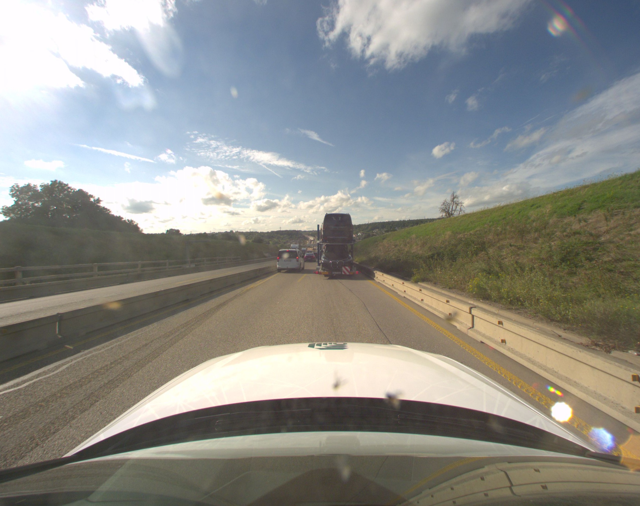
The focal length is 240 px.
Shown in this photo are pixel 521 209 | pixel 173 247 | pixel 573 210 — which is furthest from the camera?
pixel 173 247

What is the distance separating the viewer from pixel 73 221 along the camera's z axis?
73370 mm

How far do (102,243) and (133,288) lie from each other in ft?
194

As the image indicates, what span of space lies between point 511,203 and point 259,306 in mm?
26137

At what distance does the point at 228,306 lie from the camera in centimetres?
681

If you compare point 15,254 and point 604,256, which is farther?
point 15,254

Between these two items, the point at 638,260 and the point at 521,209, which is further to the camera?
the point at 521,209

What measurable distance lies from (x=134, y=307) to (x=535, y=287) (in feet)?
30.1

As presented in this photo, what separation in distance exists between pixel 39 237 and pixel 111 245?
12628mm

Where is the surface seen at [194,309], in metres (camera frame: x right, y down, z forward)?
(-3.52, 1.56, 6.50)

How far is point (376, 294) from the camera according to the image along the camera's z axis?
8.41m

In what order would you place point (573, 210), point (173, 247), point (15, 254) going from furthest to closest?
1. point (173, 247)
2. point (15, 254)
3. point (573, 210)

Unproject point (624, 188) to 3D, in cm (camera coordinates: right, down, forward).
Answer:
(1648, -341, 1315)

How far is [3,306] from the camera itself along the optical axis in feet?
24.4

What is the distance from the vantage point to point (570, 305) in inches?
171

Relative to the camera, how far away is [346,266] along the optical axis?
1311 centimetres

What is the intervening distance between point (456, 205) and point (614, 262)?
73.6 m

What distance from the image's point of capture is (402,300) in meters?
7.32

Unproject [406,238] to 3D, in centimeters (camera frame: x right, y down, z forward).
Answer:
(1221, -190, 3554)

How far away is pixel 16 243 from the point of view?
37999 millimetres

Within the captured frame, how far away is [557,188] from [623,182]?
6596mm

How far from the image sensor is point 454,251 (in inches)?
668

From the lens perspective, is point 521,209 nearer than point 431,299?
No
